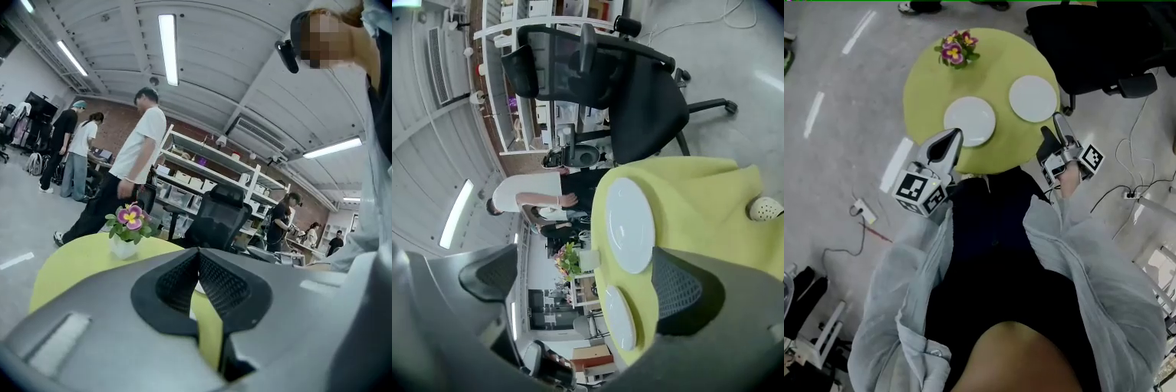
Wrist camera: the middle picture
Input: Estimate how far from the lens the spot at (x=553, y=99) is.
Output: Roughly 59.4 cm
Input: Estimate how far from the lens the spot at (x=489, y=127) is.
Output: Roughly 174.0 cm
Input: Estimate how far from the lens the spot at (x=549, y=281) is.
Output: Roughly 406.5 cm
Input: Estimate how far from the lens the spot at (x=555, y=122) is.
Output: Roughly 141.1 cm
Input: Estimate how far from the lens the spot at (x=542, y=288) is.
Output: Roughly 385.5 cm
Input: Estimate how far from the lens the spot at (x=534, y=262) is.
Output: Roughly 435.7 cm
